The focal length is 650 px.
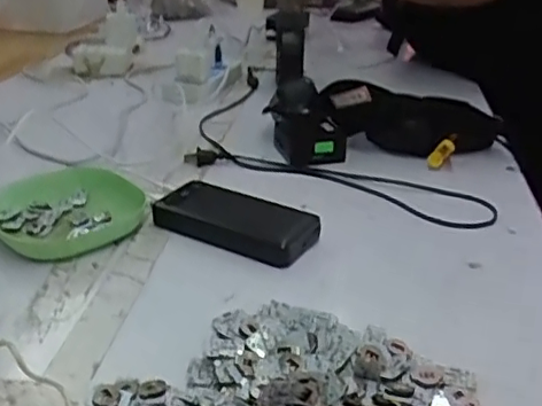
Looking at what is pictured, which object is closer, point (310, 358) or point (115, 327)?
point (310, 358)

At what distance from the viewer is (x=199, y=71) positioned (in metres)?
1.02

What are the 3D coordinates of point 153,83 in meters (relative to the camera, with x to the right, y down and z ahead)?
(-0.187, -0.191, 1.036)

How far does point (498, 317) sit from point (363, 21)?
3.978 feet

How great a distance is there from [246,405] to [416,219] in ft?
1.10

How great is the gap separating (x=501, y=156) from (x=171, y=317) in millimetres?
509

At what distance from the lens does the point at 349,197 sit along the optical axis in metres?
0.73

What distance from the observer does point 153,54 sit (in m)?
1.38

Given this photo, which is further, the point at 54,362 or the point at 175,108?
the point at 175,108

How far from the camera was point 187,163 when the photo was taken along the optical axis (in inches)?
31.10

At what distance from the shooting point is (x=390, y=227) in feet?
2.21

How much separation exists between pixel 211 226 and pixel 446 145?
0.34 m

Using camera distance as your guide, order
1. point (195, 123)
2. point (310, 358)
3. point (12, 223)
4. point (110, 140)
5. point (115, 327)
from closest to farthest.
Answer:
point (310, 358), point (115, 327), point (12, 223), point (110, 140), point (195, 123)

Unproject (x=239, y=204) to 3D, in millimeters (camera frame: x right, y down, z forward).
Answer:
(-32, 2, 655)

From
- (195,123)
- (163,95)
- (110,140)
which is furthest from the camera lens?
(163,95)

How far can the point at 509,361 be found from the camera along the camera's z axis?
0.65 meters

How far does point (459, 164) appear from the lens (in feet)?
2.62

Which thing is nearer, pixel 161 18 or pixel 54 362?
pixel 54 362

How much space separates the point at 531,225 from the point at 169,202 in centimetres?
36.0

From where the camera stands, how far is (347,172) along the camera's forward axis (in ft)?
2.56

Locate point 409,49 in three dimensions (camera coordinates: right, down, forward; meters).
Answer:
(0.279, -0.310, 1.326)

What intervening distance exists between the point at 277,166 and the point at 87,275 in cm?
30.1

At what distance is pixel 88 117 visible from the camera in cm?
84.2
